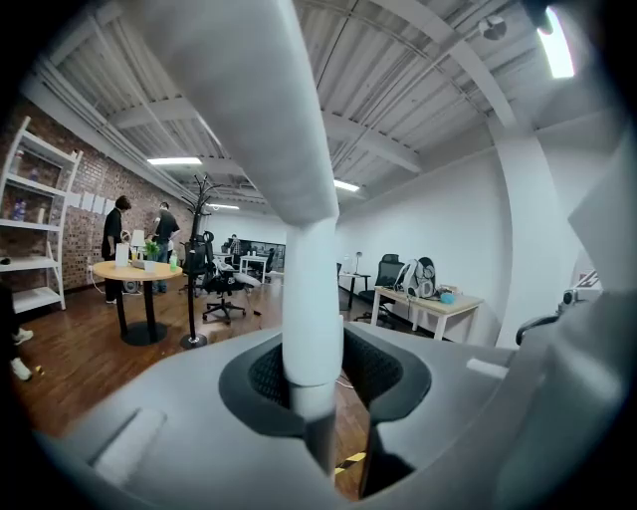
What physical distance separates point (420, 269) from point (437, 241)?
998mm

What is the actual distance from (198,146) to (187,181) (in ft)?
6.651

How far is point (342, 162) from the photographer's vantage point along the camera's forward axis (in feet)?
9.181

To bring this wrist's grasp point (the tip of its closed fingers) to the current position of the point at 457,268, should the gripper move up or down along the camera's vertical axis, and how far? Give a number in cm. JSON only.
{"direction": "down", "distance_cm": 20.0}

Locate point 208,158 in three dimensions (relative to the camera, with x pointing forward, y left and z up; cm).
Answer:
(263.8, 251.9, 206.2)

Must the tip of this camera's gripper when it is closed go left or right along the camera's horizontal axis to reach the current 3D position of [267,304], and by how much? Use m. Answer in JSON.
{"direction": "left", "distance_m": 1.040}

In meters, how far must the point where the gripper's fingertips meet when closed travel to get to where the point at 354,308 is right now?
3.339

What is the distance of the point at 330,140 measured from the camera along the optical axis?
223.5 centimetres

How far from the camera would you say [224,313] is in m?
2.030

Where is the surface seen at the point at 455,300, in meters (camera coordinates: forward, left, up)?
(1.188, -1.394, -0.522)

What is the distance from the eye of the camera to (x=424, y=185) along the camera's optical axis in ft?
7.045

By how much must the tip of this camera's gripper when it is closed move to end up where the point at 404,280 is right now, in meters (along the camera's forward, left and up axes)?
(1.326, -0.882, -0.270)

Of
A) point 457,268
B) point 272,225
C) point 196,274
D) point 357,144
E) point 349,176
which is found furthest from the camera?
point 272,225

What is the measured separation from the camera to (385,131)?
182.7cm

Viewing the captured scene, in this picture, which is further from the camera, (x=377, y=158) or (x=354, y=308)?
(x=354, y=308)

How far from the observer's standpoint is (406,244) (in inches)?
99.60

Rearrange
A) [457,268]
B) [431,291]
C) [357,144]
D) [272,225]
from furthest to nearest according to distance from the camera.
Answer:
[272,225] > [357,144] > [457,268] > [431,291]

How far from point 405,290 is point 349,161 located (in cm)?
263.6

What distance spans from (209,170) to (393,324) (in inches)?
195.68

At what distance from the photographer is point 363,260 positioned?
379.8cm

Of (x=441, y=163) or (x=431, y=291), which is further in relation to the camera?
(x=441, y=163)

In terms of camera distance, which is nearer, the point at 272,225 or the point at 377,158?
the point at 377,158

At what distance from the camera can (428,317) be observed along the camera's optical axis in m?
1.921

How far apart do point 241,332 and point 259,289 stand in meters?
2.151

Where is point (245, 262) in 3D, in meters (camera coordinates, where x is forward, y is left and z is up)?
(5.172, 2.723, -0.472)

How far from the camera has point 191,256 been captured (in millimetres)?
1207

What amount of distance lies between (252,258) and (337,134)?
3955 millimetres
